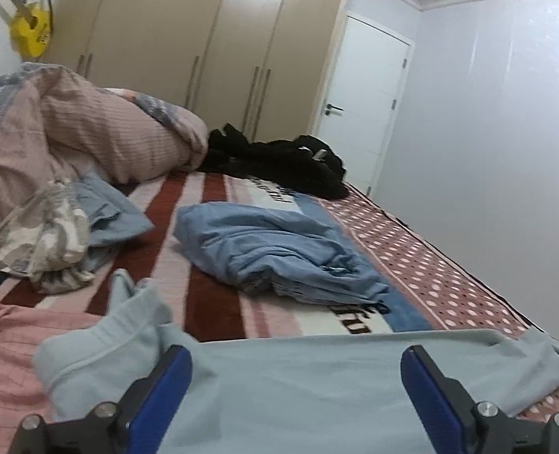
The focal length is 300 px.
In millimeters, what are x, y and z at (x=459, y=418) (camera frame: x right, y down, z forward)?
(48, 50, 56)

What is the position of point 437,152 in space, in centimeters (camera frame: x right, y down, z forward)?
(132.2, -67.5, 222.7)

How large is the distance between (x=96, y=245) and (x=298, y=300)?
32.0 cm

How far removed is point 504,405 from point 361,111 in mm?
2881

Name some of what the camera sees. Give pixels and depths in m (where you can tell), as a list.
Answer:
- bed (421, 275): 0.589 m
- rolled quilt (33, 144)

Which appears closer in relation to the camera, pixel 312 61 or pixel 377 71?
pixel 312 61

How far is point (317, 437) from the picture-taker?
0.678 feet

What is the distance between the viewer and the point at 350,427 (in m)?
0.222

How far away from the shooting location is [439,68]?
218.5 centimetres

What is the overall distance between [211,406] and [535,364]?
458 mm

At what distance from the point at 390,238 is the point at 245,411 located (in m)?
0.676

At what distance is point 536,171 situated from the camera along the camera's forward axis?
132.4 centimetres

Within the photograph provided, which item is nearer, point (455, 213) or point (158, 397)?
point (158, 397)

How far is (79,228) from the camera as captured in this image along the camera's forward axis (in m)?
0.372

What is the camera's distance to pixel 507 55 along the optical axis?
144.8 centimetres

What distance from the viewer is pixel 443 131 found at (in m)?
2.161

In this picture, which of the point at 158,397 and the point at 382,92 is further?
the point at 382,92

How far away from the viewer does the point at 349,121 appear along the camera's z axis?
273.1 cm
